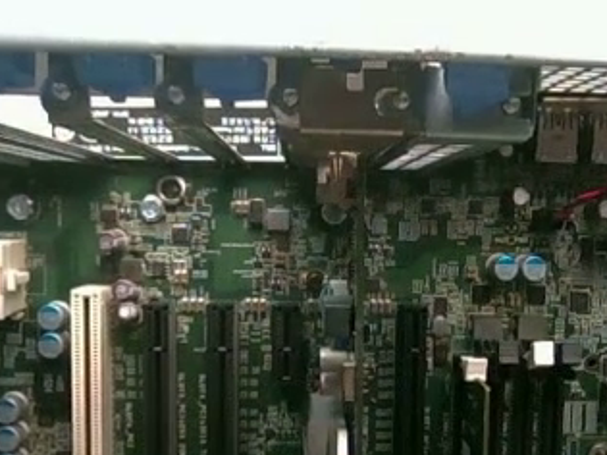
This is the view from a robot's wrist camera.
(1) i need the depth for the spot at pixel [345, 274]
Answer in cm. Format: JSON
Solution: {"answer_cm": 24.9}
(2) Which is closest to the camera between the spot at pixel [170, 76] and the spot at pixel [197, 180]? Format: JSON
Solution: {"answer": "spot at pixel [170, 76]"}
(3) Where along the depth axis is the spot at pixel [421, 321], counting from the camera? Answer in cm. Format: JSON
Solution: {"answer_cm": 24.3}
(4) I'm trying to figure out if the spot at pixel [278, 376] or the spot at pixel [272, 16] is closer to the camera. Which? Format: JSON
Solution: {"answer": "spot at pixel [272, 16]"}
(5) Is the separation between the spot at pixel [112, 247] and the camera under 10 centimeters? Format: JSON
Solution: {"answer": false}
